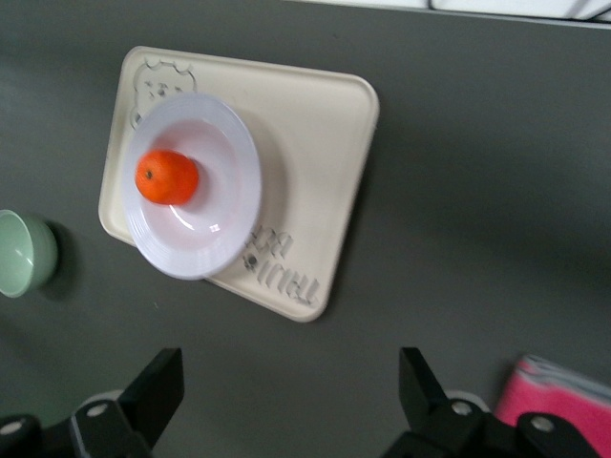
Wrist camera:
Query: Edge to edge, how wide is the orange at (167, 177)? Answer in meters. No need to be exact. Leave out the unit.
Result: 0.07
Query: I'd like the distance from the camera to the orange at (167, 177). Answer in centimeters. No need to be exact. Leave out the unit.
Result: 43
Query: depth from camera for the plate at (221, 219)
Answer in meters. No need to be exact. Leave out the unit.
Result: 0.47
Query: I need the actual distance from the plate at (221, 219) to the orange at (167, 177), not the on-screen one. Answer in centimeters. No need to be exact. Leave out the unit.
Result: 8
